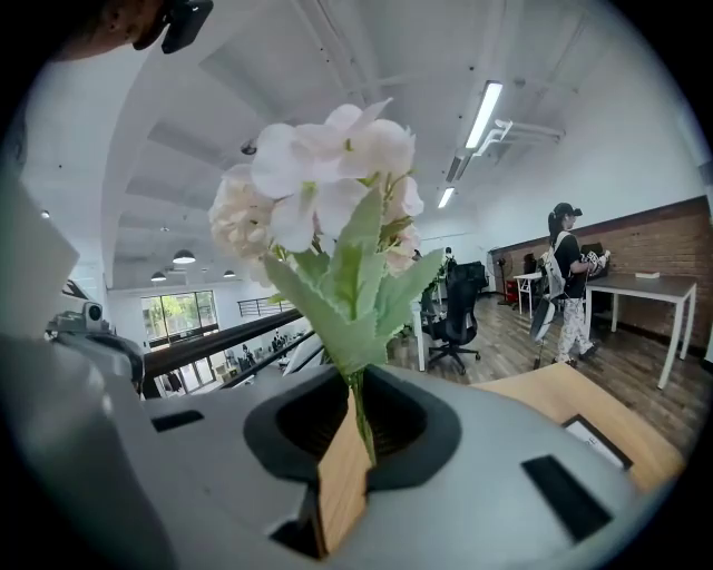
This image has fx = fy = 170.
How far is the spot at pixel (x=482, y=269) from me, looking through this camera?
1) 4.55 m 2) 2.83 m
1)
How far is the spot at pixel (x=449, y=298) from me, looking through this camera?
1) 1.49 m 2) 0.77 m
1)
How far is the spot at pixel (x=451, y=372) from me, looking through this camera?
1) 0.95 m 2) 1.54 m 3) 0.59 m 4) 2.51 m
2)
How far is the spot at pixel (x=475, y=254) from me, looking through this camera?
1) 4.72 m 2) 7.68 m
1)
